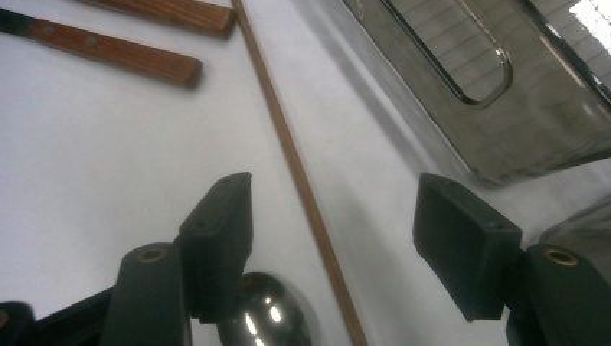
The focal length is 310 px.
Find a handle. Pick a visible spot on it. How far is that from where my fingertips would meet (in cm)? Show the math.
Where the fingertips would meet: at (329, 191), depth ≈ 11.2 cm
Handle: at (172, 68), depth ≈ 15.7 cm
Forward = object depth - fingertip depth = 15.7 - 11.2 = 4.5 cm
Right of the fingertips ≈ -7.6 cm
Down from the fingertips ≈ -5.9 cm
Total distance = √(forward² + right² + down²) = √(4.5² + (-7.6)² + (-5.9)²) = 10.6 cm
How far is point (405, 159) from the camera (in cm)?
15.1
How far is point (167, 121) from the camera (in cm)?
16.3
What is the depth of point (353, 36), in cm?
16.7
